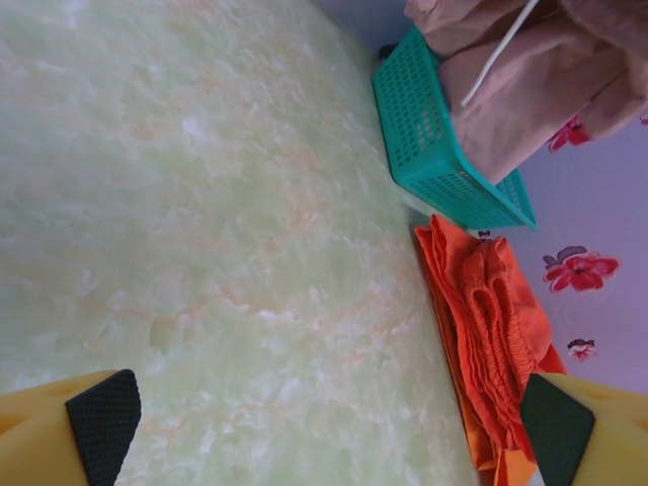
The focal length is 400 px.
In order to be centred horizontally, the basket at (425, 153) would have to be shifted to the left.
Relative to the orange shorts at (496, 324), the basket at (425, 153) is, in the camera's directions, 7.6 cm to the left, 20.6 cm up and 2.9 cm forward.
